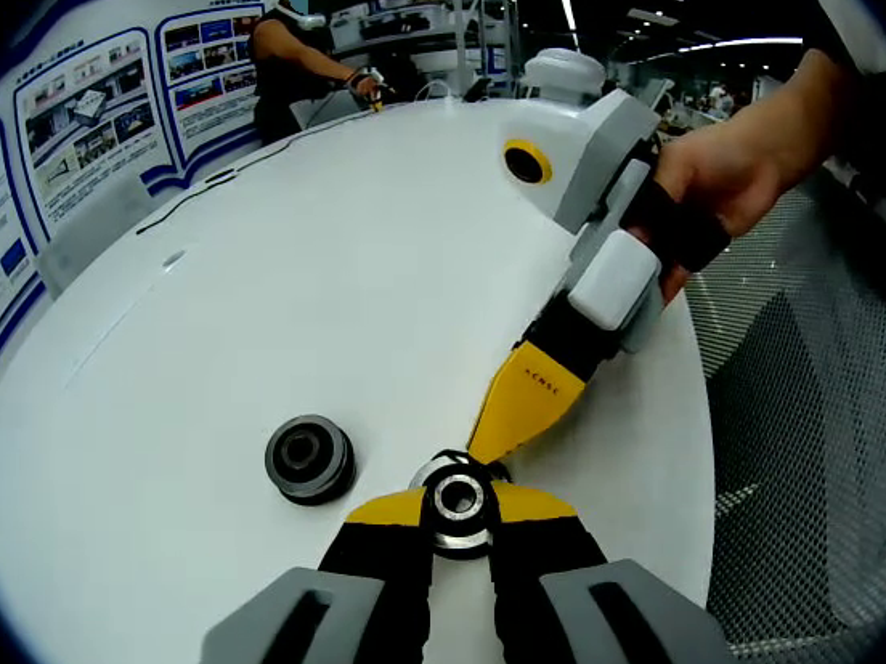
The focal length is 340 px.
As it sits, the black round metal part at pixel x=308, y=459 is 2.1 cm tall.
